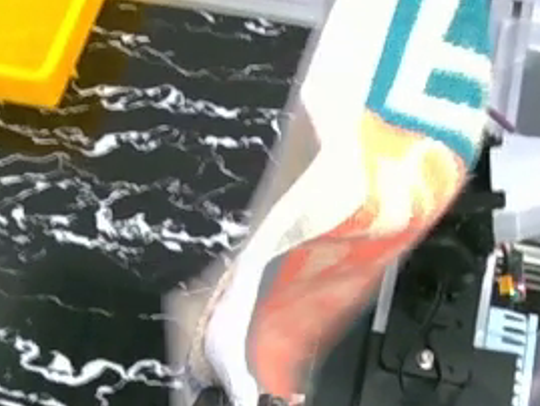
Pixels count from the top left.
The range from the camera to the spot at x=360, y=362 is 24.5in.
Looking through the camera, the spot at x=133, y=258 is about 26.6in away.
Relative to the camera, the spot at x=360, y=330 sits at a depth of 25.0in.
Seen from the camera, the spot at x=43, y=304 lies at a depth of 25.8in.
Measured from the camera, the spot at x=11, y=342 is 25.1in away.
A straight line from the spot at x=3, y=218 to the spot at x=360, y=330 would be 13.1in long.
